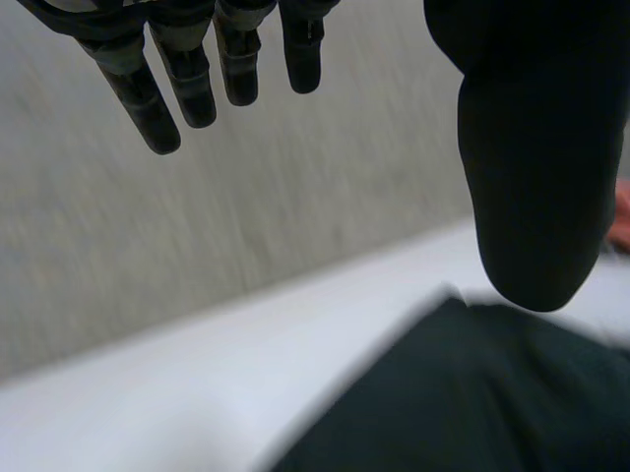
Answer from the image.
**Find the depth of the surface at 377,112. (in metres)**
The depth is 0.850 m.

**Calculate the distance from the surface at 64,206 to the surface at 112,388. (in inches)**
approx 11.5 in

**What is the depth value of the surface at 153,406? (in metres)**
Roughly 0.480 m from the viewpoint.

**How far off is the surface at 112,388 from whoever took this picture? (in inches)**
Roughly 20.9 in.

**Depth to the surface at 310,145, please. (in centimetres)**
About 78.4 cm from the camera.

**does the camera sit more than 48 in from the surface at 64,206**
No.

